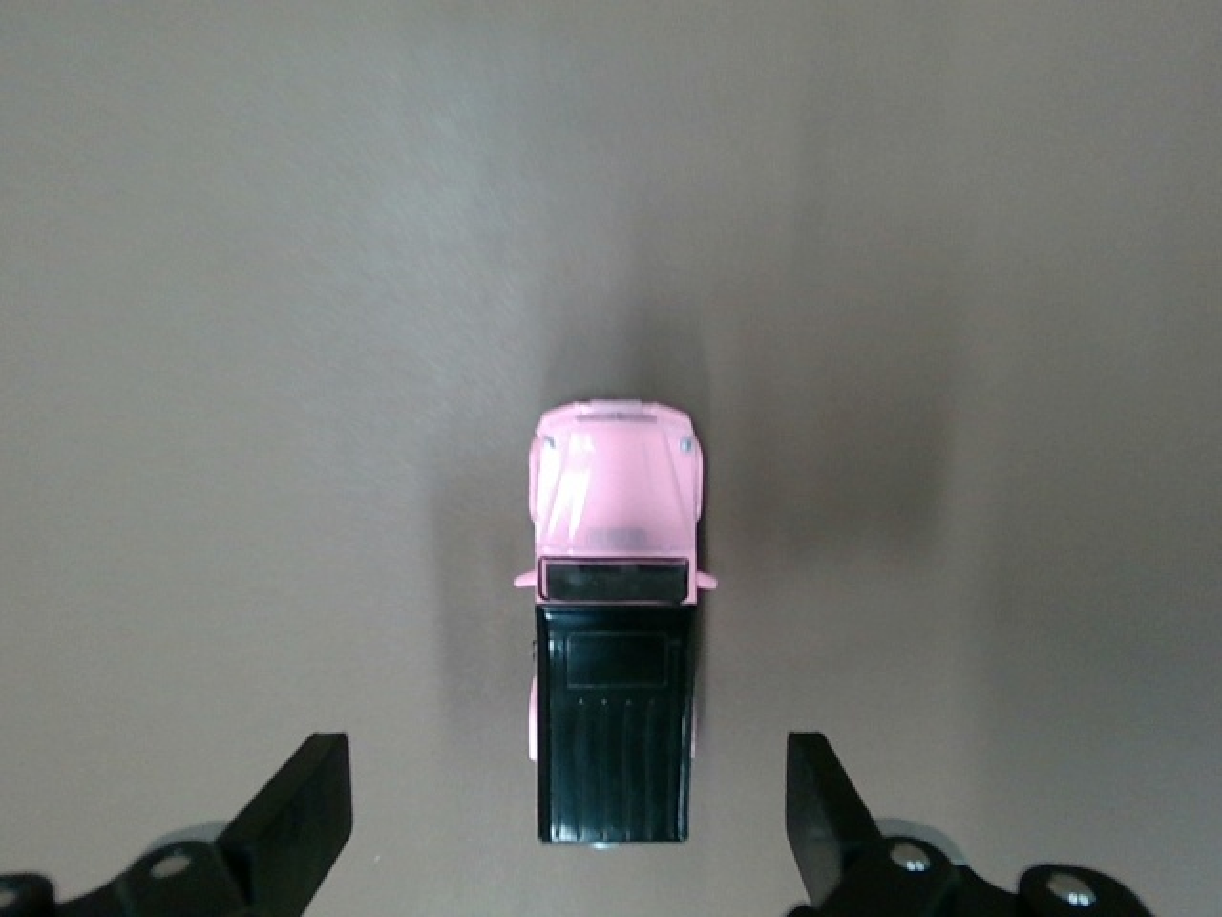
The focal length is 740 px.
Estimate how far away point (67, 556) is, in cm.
23.8
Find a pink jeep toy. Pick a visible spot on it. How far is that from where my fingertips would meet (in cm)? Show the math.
Where the fingertips would meet: pixel (570, 746), depth ≈ 16.4 cm
Pink jeep toy: pixel (617, 467), depth ≈ 19.2 cm
Ahead = object depth − fingertip depth = 19.2 − 16.4 = 2.8 cm
Right of the fingertips ≈ 1.1 cm
Down from the fingertips ≈ -6.2 cm
Straight-line distance = √(ahead² + right² + down²) = √(2.8² + 1.1² + (-6.2)²) = 6.9 cm
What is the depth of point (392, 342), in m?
0.229
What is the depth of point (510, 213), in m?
0.223
